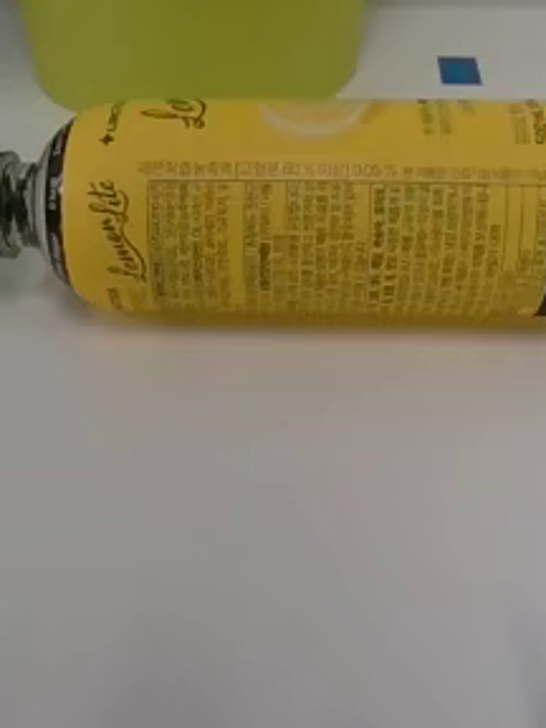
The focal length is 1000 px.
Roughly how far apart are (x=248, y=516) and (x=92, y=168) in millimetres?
104

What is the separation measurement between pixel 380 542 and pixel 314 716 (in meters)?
0.05

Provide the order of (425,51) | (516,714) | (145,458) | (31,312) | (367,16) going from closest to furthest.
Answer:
(516,714), (145,458), (31,312), (425,51), (367,16)

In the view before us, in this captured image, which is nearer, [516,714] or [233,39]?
[516,714]

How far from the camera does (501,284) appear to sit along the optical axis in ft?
0.90

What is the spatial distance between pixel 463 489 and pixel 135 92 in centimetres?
24.7

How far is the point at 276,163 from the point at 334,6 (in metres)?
0.19

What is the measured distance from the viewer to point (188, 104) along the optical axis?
28.1 centimetres

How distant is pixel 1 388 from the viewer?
0.919 feet

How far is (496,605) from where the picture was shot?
221mm

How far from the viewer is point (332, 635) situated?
0.21 meters

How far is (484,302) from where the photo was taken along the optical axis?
0.925 ft

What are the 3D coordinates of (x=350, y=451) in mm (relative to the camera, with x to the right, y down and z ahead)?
(20, 22, 260)

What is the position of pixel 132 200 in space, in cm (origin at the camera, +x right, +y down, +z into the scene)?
(-3.8, -4.5, 26.8)

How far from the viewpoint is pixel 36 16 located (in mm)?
423

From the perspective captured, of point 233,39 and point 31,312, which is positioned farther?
point 233,39

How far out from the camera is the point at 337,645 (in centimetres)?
21.2

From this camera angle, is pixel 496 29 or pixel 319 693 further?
pixel 496 29

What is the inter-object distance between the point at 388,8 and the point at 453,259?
1.105 feet

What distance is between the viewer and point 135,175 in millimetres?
267

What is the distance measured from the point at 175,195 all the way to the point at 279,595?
11.0 centimetres

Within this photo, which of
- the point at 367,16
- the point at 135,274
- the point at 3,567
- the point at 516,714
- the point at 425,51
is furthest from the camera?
the point at 367,16

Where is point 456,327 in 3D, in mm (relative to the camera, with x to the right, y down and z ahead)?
(56, -12, 303)
